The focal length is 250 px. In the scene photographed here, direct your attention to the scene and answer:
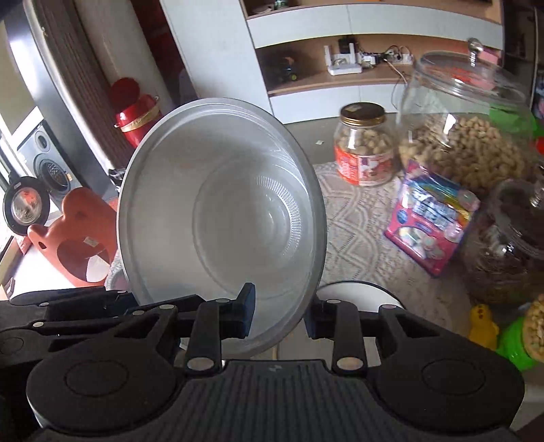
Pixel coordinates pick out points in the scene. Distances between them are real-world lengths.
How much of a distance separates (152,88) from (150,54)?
265 mm

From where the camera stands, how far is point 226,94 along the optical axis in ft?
4.797

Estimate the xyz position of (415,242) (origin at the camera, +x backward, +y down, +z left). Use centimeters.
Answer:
(-34.7, 2.1, -21.5)

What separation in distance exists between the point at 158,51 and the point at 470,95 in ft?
6.067

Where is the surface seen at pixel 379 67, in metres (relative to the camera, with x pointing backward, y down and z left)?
(-1.412, -1.141, -0.736)

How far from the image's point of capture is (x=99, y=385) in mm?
39

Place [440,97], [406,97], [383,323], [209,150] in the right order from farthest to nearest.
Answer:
[406,97] > [440,97] > [209,150] > [383,323]

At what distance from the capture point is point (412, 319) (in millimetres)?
77

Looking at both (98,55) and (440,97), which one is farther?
(98,55)

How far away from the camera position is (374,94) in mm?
1375

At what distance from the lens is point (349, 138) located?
1.429 feet

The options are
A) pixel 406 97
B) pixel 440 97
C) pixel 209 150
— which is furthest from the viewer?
pixel 406 97

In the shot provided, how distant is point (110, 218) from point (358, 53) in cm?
180.1

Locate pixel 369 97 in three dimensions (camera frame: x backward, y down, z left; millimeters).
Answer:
(-1402, -852, -607)

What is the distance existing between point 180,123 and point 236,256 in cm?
8.7

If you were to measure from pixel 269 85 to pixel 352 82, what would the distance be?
0.537 metres

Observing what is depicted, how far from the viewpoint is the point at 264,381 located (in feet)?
0.163

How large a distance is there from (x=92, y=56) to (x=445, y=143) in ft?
6.146

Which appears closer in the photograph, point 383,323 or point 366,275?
point 383,323

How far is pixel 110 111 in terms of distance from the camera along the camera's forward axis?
1228 millimetres

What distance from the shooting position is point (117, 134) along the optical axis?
4.251ft

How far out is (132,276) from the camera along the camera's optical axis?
14.3 centimetres
